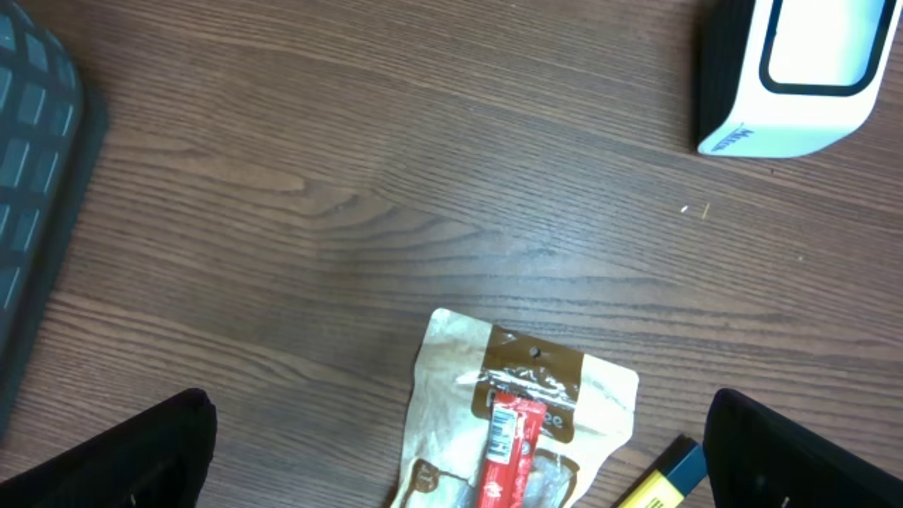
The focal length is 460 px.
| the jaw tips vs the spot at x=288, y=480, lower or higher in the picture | Higher |
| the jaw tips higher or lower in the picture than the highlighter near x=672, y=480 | Higher |
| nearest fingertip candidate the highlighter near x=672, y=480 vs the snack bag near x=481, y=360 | The snack bag |
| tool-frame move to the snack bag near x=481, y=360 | 1.9 cm right, 13.1 cm down and 18.1 cm forward |
